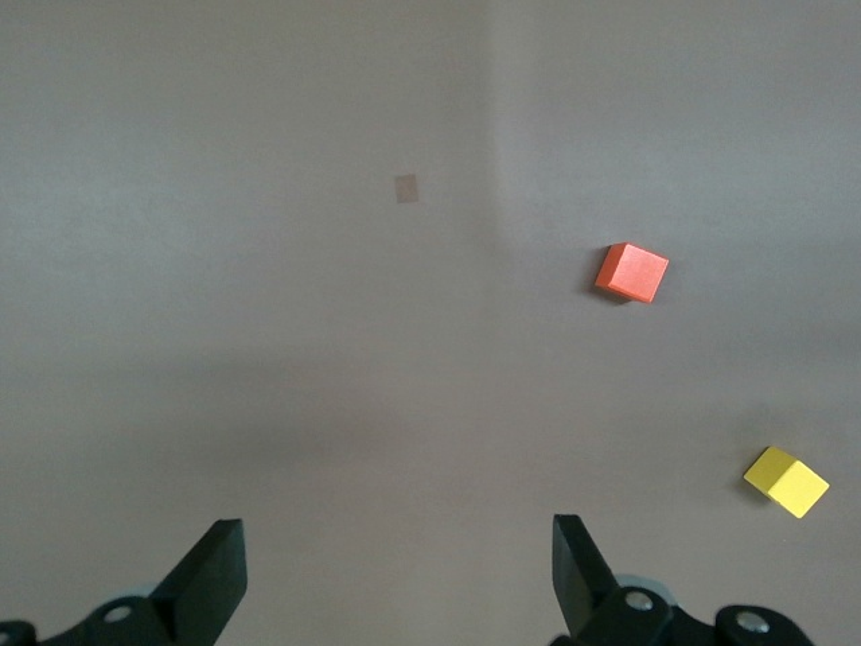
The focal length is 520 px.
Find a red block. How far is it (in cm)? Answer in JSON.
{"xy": [632, 269], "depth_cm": 54.1}
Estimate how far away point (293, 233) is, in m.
0.577
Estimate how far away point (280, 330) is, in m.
0.590
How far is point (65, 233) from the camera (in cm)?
57.5
